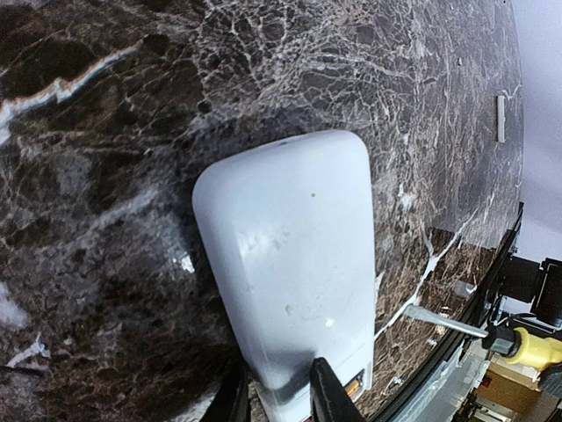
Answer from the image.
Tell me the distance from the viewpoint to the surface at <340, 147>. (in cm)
7.8 centimeters
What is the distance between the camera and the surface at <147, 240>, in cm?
7.1 centimeters
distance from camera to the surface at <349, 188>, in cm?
8.3 centimeters
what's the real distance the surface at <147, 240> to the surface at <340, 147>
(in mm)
55 millimeters
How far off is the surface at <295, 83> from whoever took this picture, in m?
0.088 meters
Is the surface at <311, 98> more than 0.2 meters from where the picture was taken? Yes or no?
no
